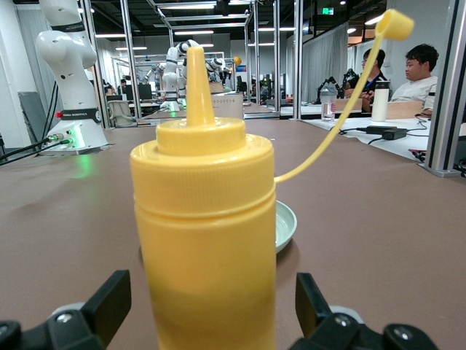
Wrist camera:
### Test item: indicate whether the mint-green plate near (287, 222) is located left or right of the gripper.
right

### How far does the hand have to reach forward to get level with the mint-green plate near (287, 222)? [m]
0.210

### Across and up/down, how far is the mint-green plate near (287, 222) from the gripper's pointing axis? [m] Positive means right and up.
(0.083, -0.026)

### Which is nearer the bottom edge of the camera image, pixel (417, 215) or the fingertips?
the fingertips

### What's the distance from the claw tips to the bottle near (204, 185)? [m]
0.088

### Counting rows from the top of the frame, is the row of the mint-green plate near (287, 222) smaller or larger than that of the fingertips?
smaller

